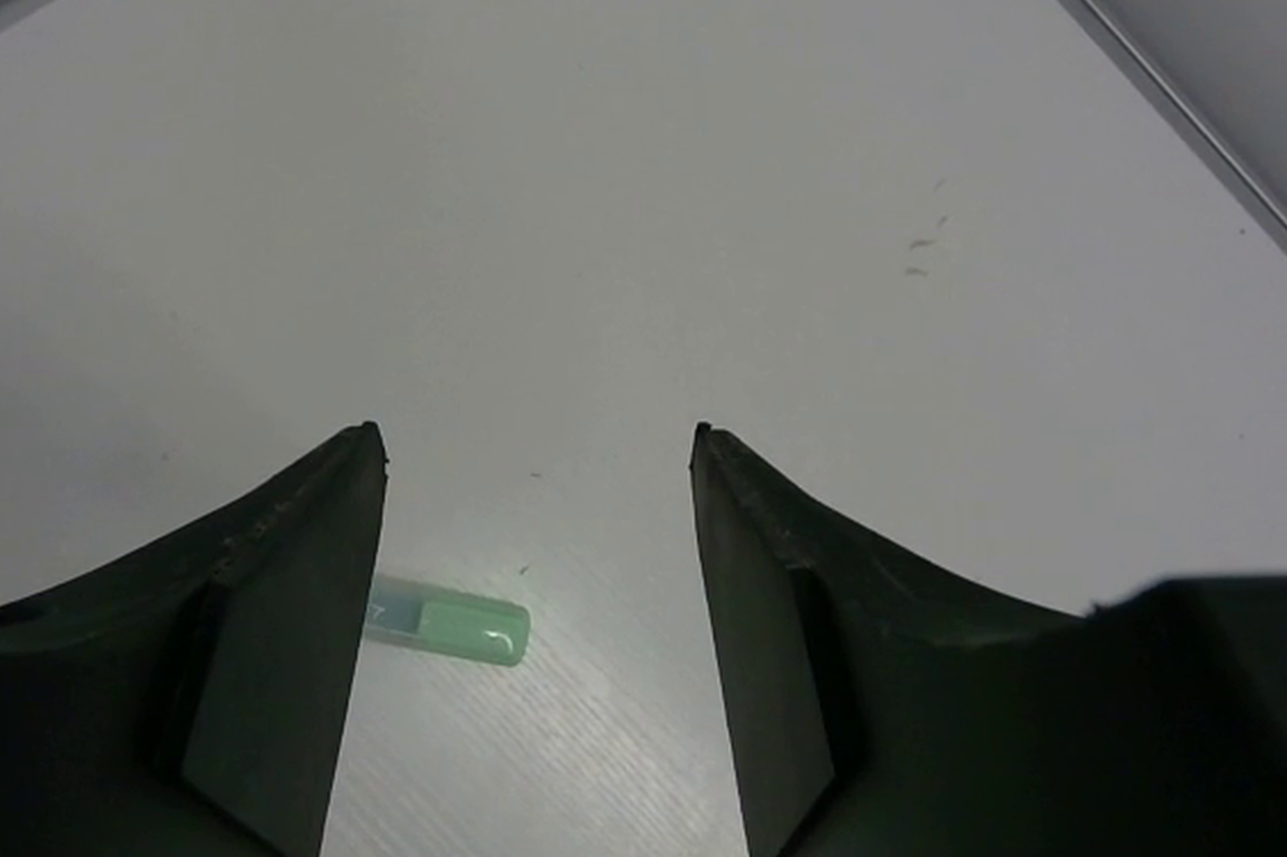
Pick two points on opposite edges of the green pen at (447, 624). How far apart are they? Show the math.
Actual span: about 2.5 cm
Edges: (440, 655), (455, 590)
Span in pixels = sqrt((455 - 440)^2 + (655 - 590)^2) = 67 px
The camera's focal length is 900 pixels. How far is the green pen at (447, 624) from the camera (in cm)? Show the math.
Depth = focal length * actual span / span in pixels = 900 * 2.5 / 67 = 33.6 cm
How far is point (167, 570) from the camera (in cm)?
8.7
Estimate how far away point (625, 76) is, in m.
0.45
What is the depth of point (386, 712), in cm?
33.9
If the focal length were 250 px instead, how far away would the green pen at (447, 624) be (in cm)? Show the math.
Depth = focal length * actual span / span in pixels = 250 * 2.5 / 67 = 9.3 cm
